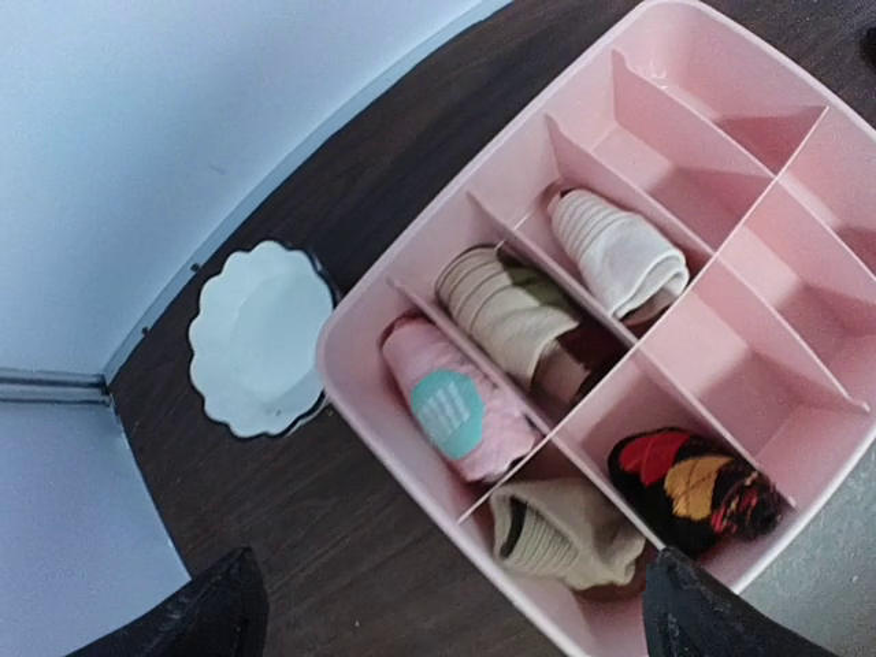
If this photo were turned upside down, which would then appear higher in it: the cream roll @ column 623, row 252 or the black argyle roll @ column 691, row 485?
the black argyle roll
In pixel coordinates where y counts downward from the top row, which of the cream roll @ column 623, row 252 or the black argyle roll @ column 691, row 485 has the larger y value?
the black argyle roll
